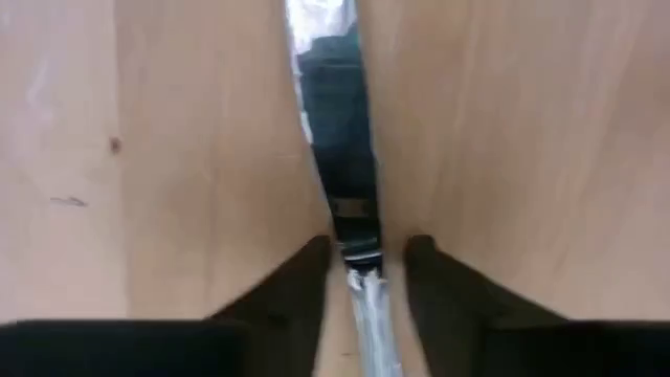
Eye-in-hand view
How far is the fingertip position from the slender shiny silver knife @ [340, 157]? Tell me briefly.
I estimate 49 mm.
